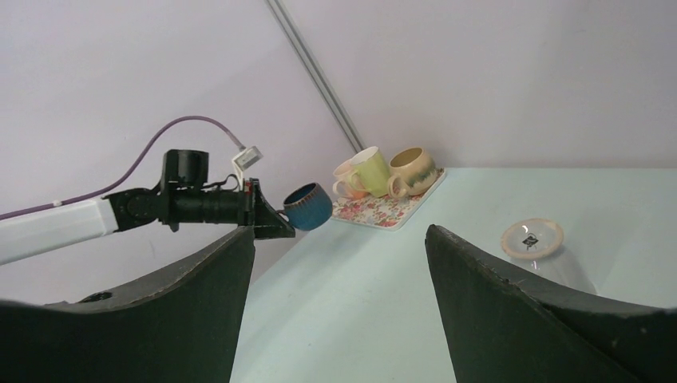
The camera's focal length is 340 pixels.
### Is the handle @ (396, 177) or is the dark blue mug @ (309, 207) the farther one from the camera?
The handle

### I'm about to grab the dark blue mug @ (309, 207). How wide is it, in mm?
81mm

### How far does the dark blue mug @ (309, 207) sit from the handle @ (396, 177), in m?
0.259m

